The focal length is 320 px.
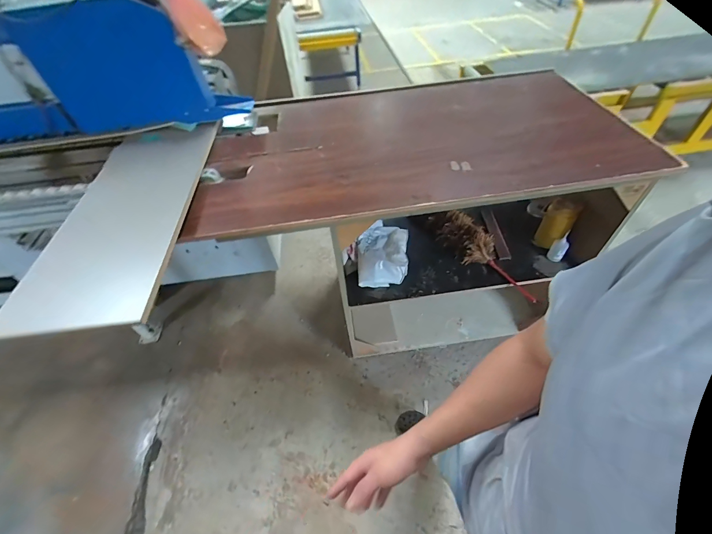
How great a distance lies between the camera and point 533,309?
4.702ft

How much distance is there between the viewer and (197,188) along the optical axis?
940 mm

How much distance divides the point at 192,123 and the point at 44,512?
5.046 ft

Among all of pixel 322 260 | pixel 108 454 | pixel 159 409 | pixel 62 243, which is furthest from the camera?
pixel 322 260

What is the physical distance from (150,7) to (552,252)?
4.854 feet

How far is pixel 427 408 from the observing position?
1.315 m

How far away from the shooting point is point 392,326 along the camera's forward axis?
4.911 feet

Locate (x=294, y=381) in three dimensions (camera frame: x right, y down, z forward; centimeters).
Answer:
(-27.2, 50.8, 142.5)

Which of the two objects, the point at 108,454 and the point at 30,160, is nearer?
the point at 30,160

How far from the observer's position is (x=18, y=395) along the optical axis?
148.3cm

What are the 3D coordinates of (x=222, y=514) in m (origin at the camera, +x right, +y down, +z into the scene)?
(-0.472, 0.875, 1.139)

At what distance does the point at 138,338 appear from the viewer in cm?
160.0

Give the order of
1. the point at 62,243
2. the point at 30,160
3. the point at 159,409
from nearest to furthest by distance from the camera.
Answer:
the point at 62,243
the point at 30,160
the point at 159,409

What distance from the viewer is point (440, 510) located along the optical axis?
3.714 feet

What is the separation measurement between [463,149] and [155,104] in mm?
1053

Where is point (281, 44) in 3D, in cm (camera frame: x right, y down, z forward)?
(-51.1, -153.2, 221.3)

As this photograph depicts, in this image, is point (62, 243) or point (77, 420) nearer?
point (62, 243)

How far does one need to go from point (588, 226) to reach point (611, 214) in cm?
8.1

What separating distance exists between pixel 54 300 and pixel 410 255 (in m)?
1.139

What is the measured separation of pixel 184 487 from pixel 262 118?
141.1 centimetres

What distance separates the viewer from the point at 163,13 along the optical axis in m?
0.876

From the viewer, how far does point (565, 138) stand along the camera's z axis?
3.045ft

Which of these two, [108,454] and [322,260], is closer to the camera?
[108,454]
